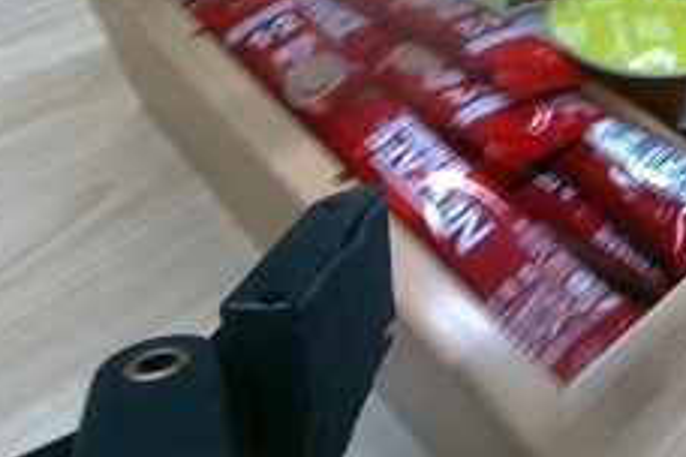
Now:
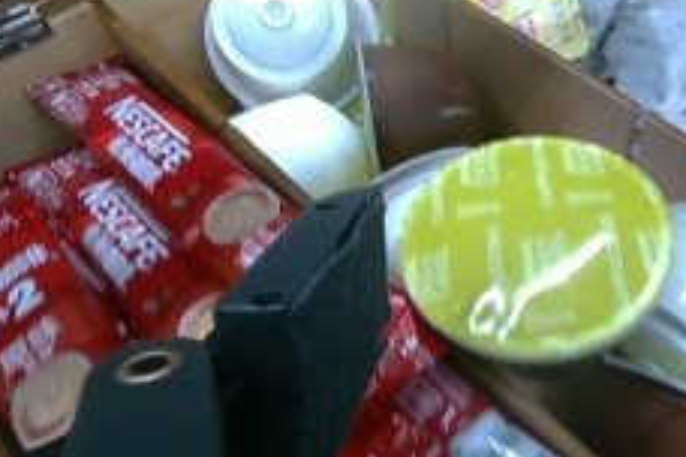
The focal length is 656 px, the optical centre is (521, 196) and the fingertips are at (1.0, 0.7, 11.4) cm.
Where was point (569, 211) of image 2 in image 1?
[667, 7]
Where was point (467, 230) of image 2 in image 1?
[597, 11]
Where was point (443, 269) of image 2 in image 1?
[582, 28]
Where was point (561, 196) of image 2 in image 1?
[660, 0]
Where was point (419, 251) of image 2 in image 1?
[563, 21]
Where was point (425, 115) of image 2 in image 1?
out of view
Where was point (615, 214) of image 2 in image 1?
out of view
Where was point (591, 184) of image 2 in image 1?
out of view
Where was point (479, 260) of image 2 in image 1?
[607, 26]
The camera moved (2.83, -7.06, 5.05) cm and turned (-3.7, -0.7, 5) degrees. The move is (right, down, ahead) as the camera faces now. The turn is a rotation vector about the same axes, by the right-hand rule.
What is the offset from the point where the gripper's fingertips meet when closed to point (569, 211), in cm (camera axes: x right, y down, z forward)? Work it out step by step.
Match in image 1: (667, 7)
Lens distortion: small
Corrected for the turn = (667, 7) rotated by (3.7, 0.7, -5) degrees = (659, -53)
Parallax in y = -53 - 211 = -264 px
Pixels from centre = -53 - 196 = -249 px
Depth = (focal length * move down - pixels from centre * move ahead) / parallax = (656 * (-7.06) - (-249) * 5.05) / (-264) = (-4631.36 - (-1257.45)) / (-264) = -3373.91 / (-264) = 12.8 cm
Right of the camera = (x - centre x) * depth / focal length = (569 - 521) * 12.8 / 656 = 0.9 cm
Down from the camera = (y - centre y) * depth / focal length = (211 - 196) * 12.8 / 656 = 0.3 cm
From the fingertips = (right, down, depth) - fingertips = (0.9, 0.3, 12.8) - (1.0, 0.7, 11.4) = (-0.1, -0.4, 1.4) cm
Between the fingers? no
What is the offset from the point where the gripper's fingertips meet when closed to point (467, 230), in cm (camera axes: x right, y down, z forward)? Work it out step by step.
Match in image 1: (597, 11)
Lens distortion: small
Corrected for the turn = (597, 11) rotated by (3.7, 0.7, -5) degrees = (588, -42)
Parallax in y = -42 - 230 = -272 px
Pixels from centre = -42 - 196 = -238 px
Depth = (focal length * move down - pixels from centre * move ahead) / parallax = (656 * (-7.06) - (-238) * 5.05) / (-272) = (-4631.36 - (-1201.9)) / (-272) = -3429.46 / (-272) = 12.6 cm
Right of the camera = (x - centre x) * depth / focal length = (467 - 521) * 12.6 / 656 = -1.0 cm
Down from the camera = (y - centre y) * depth / focal length = (230 - 196) * 12.6 / 656 = 0.7 cm
From the fingertips = (right, down, depth) - fingertips = (-1.0, 0.7, 12.6) - (1.0, 0.7, 11.4) = (-2.0, 0.0, 1.2) cm
Between the fingers? maybe
